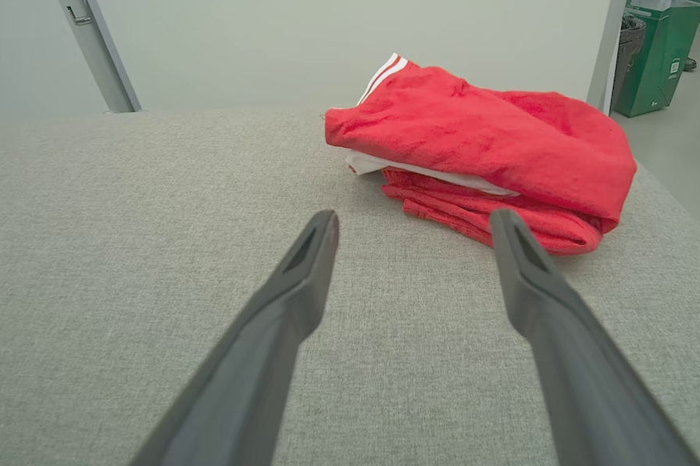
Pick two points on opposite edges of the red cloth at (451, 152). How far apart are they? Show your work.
True size ≈ 19.7 cm
Opposite edges: (325, 124), (627, 192)
Size in the image = √((627 - 325)² + (192 - 124)²) = 310 px
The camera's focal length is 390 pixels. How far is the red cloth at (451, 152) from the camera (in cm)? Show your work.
Depth = focal length × true size / size in the image = 390 × 19.7 / 310 = 24.8 cm
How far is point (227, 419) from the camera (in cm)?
5.7
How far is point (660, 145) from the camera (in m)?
1.36
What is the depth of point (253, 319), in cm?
7.3
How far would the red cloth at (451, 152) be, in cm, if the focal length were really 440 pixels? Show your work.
Depth = focal length × true size / size in the image = 440 × 19.7 / 310 = 28.0 cm
